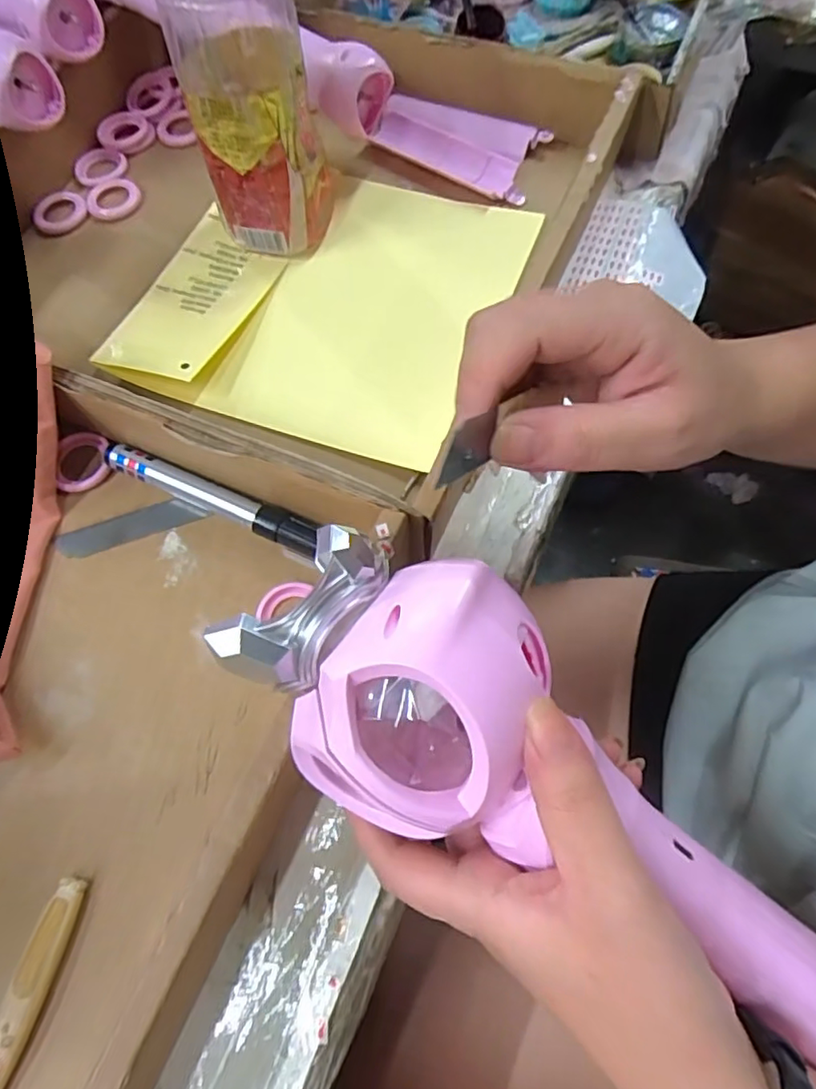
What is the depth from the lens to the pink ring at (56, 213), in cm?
42.1
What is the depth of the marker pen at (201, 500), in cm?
32.3
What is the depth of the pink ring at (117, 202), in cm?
42.6
